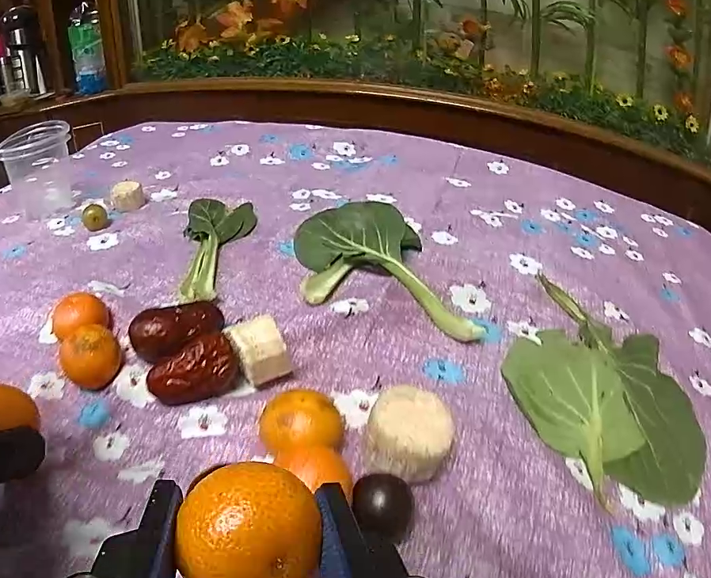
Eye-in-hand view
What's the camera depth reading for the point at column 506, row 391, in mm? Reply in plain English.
The scene depth at the point at column 506, row 391 is 246 mm.
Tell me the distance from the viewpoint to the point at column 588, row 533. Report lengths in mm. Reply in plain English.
Relative to the camera, the point at column 588, row 533 sits at a depth of 173 mm.
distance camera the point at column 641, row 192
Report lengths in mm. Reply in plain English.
The point at column 641, row 192 is at a depth of 1108 mm.
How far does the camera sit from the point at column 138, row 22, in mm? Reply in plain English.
The point at column 138, row 22 appears at a camera distance of 1283 mm.
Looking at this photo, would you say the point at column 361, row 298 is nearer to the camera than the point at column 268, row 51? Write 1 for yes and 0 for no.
1
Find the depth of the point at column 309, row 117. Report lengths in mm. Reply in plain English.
The point at column 309, row 117 has a depth from the camera of 1249 mm.
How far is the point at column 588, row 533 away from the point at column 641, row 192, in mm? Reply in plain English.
The segment joining the point at column 588, row 533 and the point at column 641, row 192 has a length of 1203 mm.
